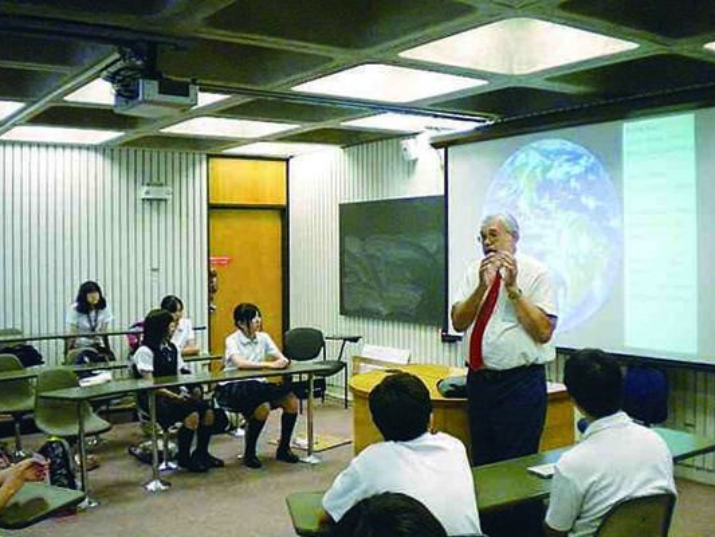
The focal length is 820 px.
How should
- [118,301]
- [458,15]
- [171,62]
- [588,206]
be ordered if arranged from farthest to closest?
[118,301] > [588,206] > [171,62] > [458,15]

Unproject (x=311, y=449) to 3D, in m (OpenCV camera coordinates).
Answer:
(-0.33, 1.29, 5.88)

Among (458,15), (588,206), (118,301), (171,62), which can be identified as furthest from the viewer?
(118,301)

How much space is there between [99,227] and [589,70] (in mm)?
5024

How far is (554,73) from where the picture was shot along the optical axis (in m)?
4.69

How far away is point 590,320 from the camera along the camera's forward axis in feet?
17.8

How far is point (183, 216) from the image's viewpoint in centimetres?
837

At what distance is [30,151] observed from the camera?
761 cm

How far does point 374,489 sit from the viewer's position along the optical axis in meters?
2.24

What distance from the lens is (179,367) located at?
573cm

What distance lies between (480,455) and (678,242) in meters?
2.11

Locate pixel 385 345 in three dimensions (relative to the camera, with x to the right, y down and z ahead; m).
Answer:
(0.26, 0.71, 7.57)

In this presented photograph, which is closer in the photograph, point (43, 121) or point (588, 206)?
point (588, 206)

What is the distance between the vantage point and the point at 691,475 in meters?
5.17

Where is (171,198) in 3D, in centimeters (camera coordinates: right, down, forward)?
(-188, -71, 830)

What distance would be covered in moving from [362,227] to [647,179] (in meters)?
3.20

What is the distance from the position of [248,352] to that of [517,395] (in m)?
2.70

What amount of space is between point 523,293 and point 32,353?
4869 mm

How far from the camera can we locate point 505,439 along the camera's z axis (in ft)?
11.7

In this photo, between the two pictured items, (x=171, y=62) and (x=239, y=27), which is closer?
(x=239, y=27)

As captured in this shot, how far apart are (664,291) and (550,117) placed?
143cm

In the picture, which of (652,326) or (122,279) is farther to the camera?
(122,279)

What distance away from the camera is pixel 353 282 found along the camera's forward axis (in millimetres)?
7926
